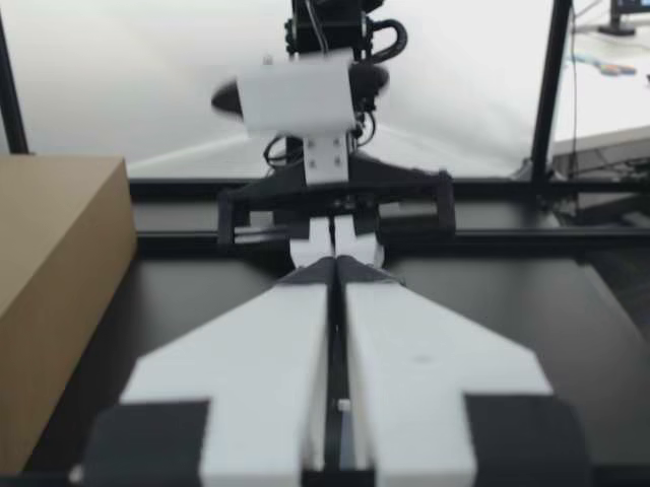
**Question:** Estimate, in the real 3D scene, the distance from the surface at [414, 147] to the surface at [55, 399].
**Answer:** Roughly 64.8 centimeters.

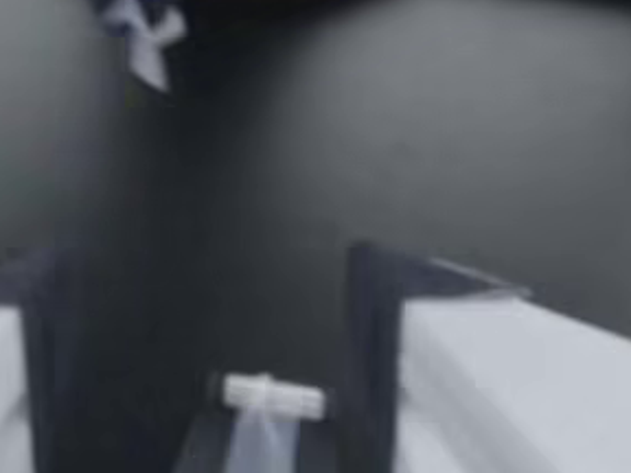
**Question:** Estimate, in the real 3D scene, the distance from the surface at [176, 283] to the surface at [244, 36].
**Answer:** Roughly 14.9 centimeters.

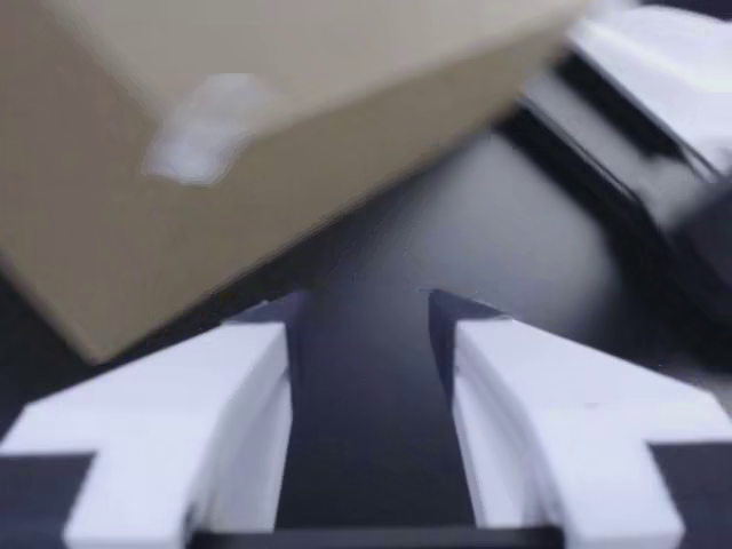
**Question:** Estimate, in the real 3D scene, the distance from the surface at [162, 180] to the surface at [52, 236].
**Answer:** Roughly 7.3 centimeters.

